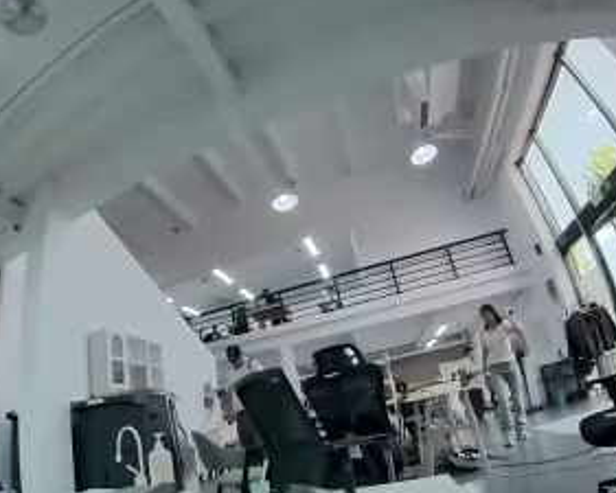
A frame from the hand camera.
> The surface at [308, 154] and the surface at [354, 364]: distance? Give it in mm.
They're about 5574 mm apart.
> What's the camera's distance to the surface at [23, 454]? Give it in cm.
It's roughly 114.8 cm from the lens.
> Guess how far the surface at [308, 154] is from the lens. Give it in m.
Roughly 6.770 m from the viewpoint.
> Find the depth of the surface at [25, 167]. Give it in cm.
Estimated at 180.4 cm.
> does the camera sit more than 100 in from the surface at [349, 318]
Yep
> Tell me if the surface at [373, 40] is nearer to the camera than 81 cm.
Nope
